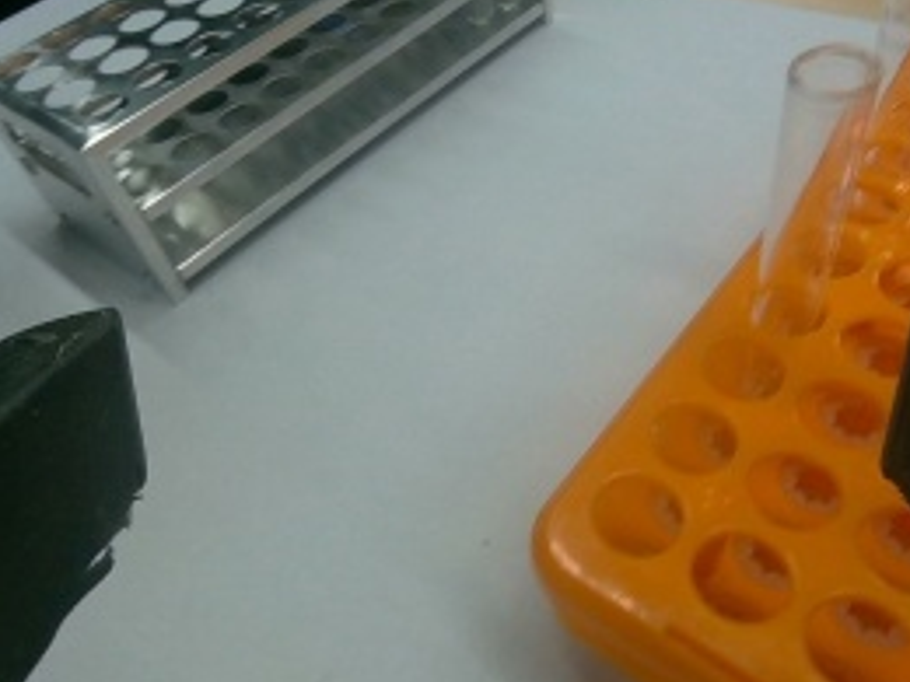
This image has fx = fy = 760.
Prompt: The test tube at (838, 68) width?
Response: I'd put it at 1.4 centimeters.

